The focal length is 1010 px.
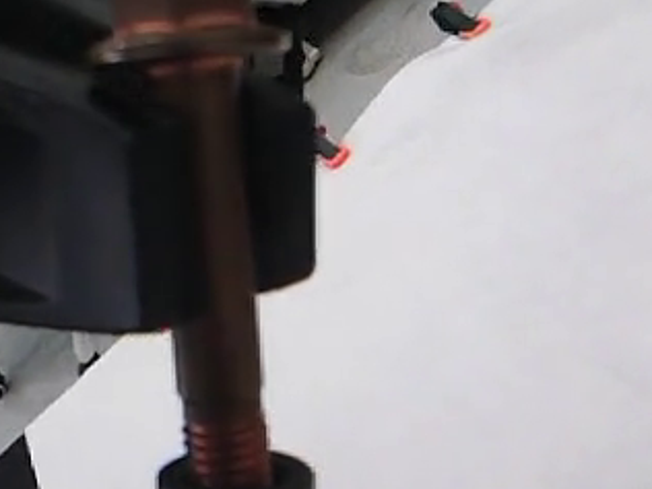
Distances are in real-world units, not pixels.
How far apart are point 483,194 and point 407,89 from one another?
154mm

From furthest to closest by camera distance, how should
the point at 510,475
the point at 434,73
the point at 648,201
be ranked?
the point at 434,73, the point at 648,201, the point at 510,475

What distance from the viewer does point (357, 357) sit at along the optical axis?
1.904 feet

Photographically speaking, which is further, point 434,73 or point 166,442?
point 434,73

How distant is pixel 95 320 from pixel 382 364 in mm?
466

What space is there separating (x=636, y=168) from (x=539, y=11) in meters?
0.19

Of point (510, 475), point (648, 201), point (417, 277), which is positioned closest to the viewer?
point (510, 475)

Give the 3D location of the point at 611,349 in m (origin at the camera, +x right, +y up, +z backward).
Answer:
(0.130, -0.048, -0.482)

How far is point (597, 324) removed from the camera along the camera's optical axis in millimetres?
496

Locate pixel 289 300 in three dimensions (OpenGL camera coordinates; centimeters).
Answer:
(-2.3, -3.6, -65.4)

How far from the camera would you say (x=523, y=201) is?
0.58m

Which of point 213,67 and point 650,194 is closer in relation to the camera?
point 213,67

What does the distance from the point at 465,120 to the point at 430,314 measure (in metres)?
0.16

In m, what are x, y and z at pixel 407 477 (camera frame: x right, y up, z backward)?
(0.039, -0.114, -0.501)

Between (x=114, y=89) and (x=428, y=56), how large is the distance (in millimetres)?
662

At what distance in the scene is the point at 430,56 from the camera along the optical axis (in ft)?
2.44

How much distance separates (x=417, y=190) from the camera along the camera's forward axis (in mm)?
649

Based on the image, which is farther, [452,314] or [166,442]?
[166,442]

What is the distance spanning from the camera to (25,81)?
0.10 meters

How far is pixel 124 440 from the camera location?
2.167 feet

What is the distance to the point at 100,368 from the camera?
743 mm

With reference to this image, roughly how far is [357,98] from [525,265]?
5.928 ft

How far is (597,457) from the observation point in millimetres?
448
